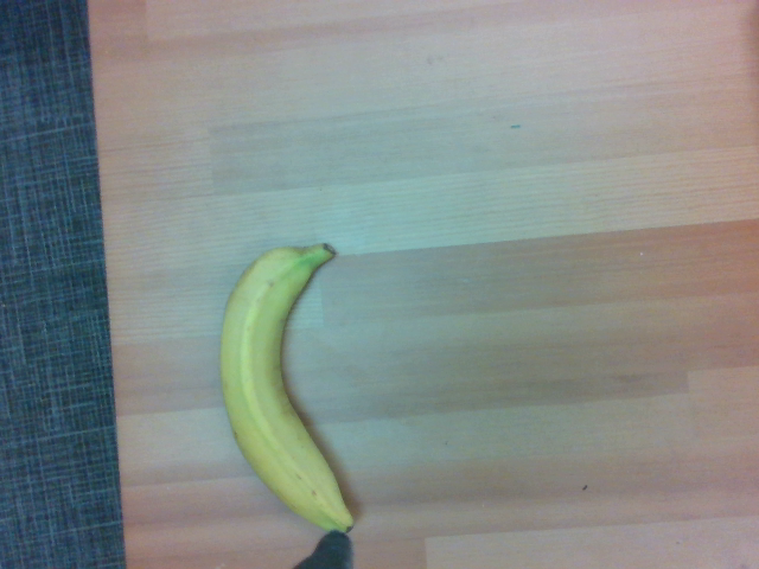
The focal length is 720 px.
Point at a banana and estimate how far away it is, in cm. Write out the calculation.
Pixel: (273, 438)
Edges: (273, 250), (291, 509)
Span in the image = √((291 − 273)² + (509 − 250)²) = 260 px
Actual span ≈ 14.4 cm
Distance from the camera = focal length × actual span / span in the image = 720 × 14.4 / 260 = 39.9 cm
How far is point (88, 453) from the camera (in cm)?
47.8
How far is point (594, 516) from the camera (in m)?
0.408
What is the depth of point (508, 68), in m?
0.426
